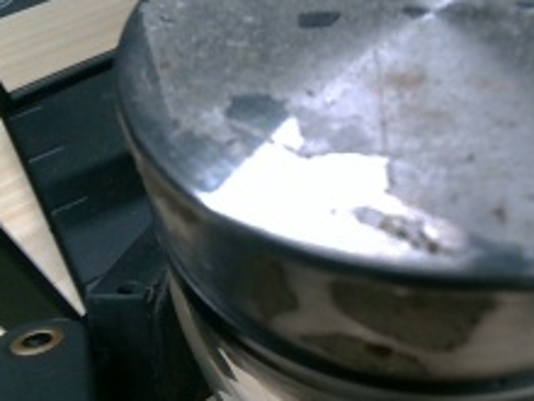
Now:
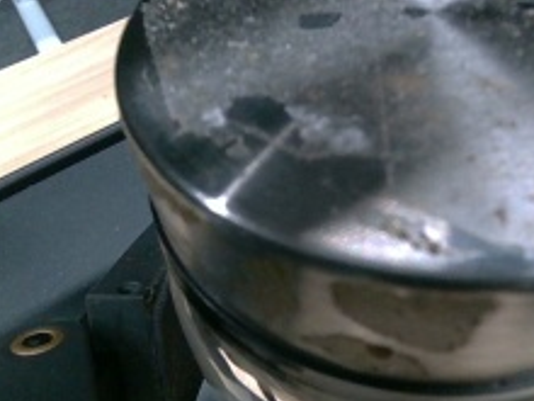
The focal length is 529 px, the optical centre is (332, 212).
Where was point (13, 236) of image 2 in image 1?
[76, 113]
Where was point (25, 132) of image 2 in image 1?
[80, 45]
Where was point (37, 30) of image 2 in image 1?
hidden
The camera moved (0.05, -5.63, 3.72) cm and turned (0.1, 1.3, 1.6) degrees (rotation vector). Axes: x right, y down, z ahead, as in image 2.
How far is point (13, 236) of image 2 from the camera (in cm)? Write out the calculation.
In image 1: (76, 113)
Lens distortion: small
Without the rotation = (76, 113) rotated by (-0.1, -1.3, -1.6) degrees = (58, 120)
Shift in y = 120 - 236 = -116 px
Pixels from centre = 120 - 212 = -92 px
Depth = (focal length * move down - pixels from centre * move ahead) / shift = (529 * (-5.63) - (-92) * 3.72) / (-116) = (-2978.27 - (-342.24)) / (-116) = -2636.03 / (-116) = 22.7 cm
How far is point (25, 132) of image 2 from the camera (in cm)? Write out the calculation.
In image 1: (80, 45)
Lens distortion: small
Without the rotation = (80, 45) rotated by (-0.1, -1.3, -1.6) degrees = (61, 51)
Shift in y = 51 - 132 = -81 px
Pixels from centre = 51 - 212 = -161 px
Depth = (focal length * move down - pixels from centre * move ahead) / shift = (529 * (-5.63) - (-161) * 3.72) / (-81) = (-2978.27 - (-598.92)) / (-81) = -2379.35 / (-81) = 29.4 cm
